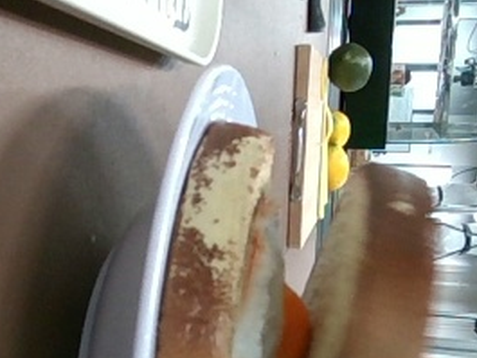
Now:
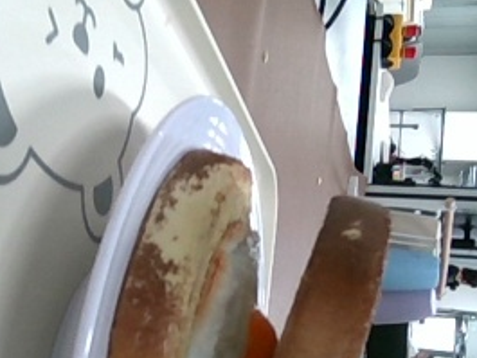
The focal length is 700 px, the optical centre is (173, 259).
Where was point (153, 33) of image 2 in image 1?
out of view
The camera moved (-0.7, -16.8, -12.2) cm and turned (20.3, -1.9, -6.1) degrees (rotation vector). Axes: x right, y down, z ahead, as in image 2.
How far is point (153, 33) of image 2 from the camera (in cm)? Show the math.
In image 1: out of view, so can't triangulate
Depth ≈ 28.1 cm
